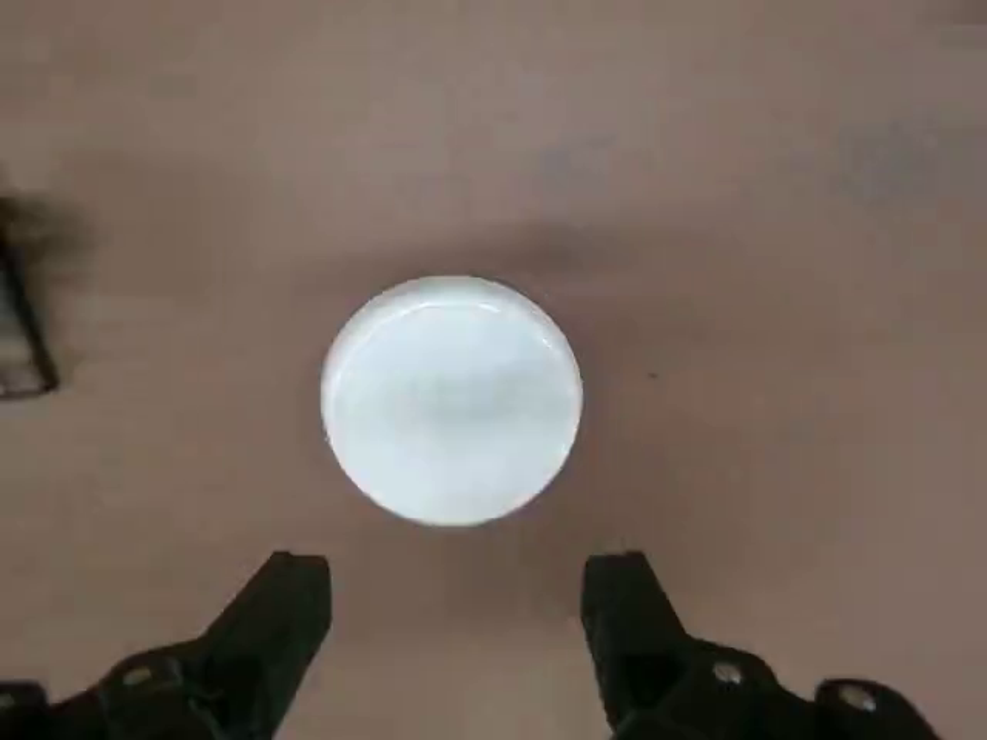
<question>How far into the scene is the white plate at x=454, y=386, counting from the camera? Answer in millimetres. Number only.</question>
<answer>377</answer>
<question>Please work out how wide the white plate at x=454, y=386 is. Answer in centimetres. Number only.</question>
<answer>17</answer>
